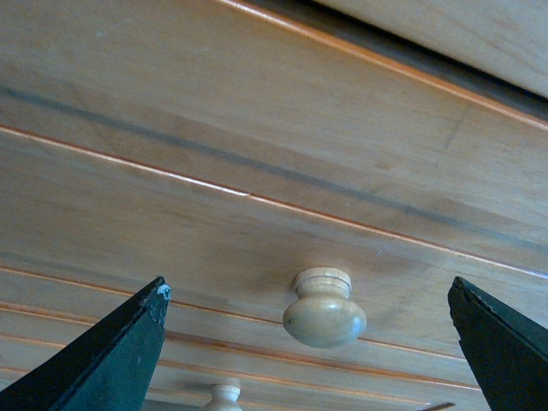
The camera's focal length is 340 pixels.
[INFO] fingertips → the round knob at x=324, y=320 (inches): 0.5
